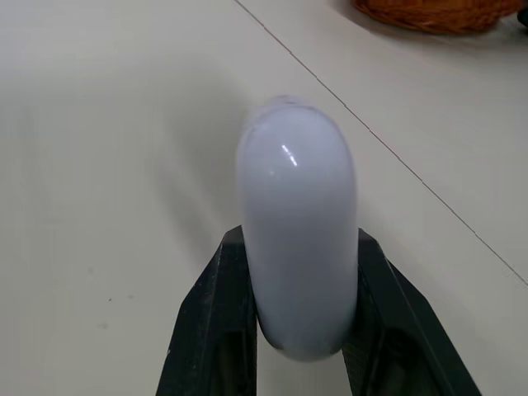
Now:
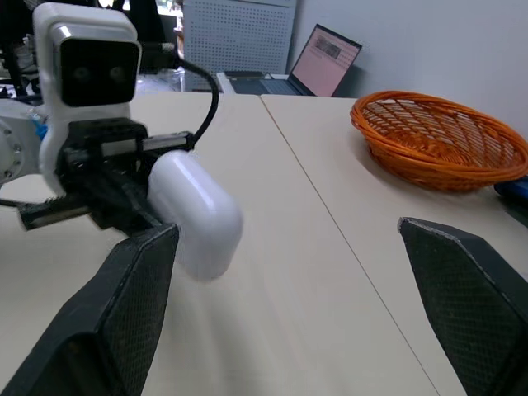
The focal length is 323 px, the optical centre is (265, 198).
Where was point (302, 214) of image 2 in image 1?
[286, 92]
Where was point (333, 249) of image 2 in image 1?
[340, 128]
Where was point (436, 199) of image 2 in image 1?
[452, 44]
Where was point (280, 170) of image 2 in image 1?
[244, 43]
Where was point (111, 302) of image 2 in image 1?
on the gripper
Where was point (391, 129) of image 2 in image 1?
out of view
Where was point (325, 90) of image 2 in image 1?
out of view
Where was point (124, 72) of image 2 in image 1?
out of view
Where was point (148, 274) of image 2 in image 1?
on the gripper
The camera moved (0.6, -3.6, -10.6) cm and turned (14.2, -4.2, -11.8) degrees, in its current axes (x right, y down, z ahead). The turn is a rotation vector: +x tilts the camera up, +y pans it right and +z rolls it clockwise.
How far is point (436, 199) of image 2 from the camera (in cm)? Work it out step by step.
In image 1: (452, 44)
Lens distortion: small
With the camera's turn undone = (452, 44) rotated by (-14.2, 4.2, 11.8) degrees = (490, 170)
Parallax in x = 490 - 436 = 54 px
Pixels from centre = 490 - 265 = 225 px
Depth = (focal length * move right - pixels from centre * move ahead) / parallax = (323 * 0.6 - 225 * (-10.6)) / 54 = (193.8 - (-2385)) / 54 = 2578.8 / 54 = 47.8 cm
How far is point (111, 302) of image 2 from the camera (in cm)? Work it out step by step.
In image 1: it moves with the camera, so can't triangulate
Estimated depth ~ 6.1 cm
